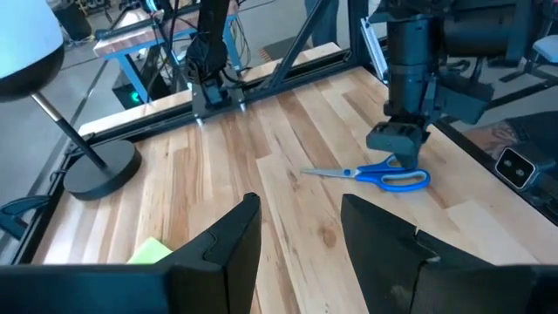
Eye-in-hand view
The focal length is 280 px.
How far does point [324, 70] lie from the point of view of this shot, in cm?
69.2 cm
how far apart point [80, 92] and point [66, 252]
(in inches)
144.1 in
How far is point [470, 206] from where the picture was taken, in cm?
37.1 cm
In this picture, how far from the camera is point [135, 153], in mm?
602 mm
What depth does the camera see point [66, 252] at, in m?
0.472 m
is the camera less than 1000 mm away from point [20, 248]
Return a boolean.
true
